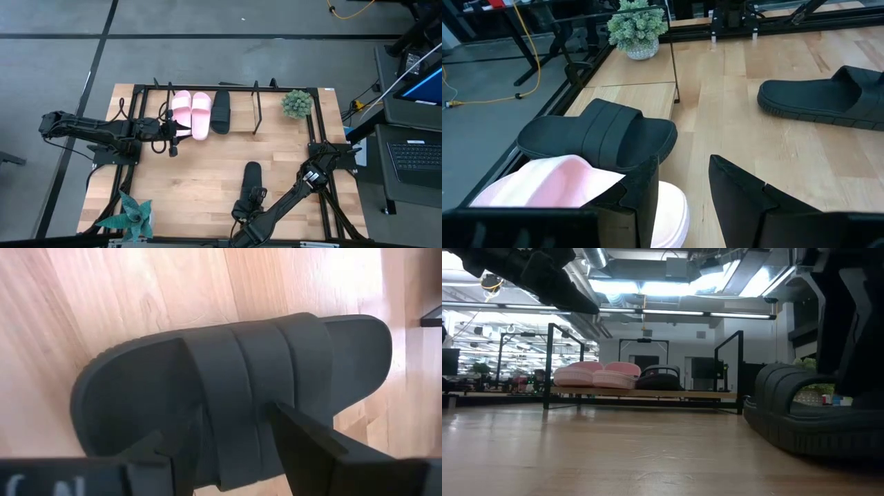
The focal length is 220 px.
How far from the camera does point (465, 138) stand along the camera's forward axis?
2045mm

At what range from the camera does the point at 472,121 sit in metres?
2.25

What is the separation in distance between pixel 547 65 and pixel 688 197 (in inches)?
126.22

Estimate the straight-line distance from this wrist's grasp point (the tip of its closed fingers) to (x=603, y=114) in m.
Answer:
0.20

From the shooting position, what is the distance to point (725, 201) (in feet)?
0.27

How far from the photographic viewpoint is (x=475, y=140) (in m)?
1.99

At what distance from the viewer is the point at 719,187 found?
0.293 ft

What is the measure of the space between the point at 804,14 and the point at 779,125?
37.3 centimetres

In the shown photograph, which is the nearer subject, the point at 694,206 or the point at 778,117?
the point at 694,206

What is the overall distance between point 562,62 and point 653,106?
302.3cm

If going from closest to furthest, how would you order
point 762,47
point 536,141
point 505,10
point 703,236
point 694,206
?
point 703,236 → point 694,206 → point 536,141 → point 762,47 → point 505,10

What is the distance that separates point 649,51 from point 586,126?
0.37m

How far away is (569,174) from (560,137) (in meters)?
0.09

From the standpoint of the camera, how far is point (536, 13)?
3.39 metres

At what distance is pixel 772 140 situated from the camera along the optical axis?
0.34 meters

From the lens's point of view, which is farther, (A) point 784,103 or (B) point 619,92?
(B) point 619,92

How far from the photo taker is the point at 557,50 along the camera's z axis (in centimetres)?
318.8

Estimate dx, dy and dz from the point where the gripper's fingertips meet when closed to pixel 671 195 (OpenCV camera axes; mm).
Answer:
(-4, 51, 117)

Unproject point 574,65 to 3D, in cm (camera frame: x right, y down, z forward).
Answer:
(-23.7, -16.2, 58.7)

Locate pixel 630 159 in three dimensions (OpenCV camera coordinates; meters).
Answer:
(-0.042, 0.041, 0.271)

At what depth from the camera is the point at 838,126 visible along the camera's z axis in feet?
1.12

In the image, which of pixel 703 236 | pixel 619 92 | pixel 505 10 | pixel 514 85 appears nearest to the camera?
pixel 703 236

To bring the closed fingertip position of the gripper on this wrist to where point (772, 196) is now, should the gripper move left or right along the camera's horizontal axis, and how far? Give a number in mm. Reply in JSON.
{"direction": "right", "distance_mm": 22}

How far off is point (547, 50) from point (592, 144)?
3651 mm

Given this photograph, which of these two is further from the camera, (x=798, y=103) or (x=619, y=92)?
(x=619, y=92)

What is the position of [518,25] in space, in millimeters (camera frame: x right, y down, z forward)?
(-1836, -1265, 2773)

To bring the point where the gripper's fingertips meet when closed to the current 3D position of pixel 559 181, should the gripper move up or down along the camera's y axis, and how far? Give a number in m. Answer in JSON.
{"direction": "down", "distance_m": 0.041}
